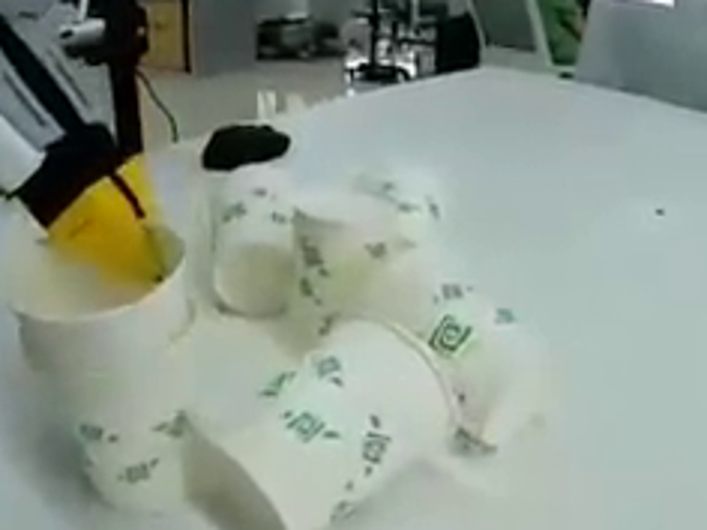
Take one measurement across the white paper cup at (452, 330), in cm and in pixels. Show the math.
Physical size ≈ 10.3 cm
Opposite edges: (400, 259), (526, 431)
Apparent size = √((526 − 400)² + (431 − 259)²) = 213 px
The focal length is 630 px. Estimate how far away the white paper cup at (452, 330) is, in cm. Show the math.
Distance = focal length × physical size / apparent size = 630 × 10.3 / 213 = 30.5 cm
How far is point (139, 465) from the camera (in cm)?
23.1
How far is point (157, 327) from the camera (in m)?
0.209
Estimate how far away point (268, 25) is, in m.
4.779
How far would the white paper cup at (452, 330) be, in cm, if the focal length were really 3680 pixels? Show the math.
Distance = focal length × physical size / apparent size = 3680 × 10.3 / 213 = 178.0 cm
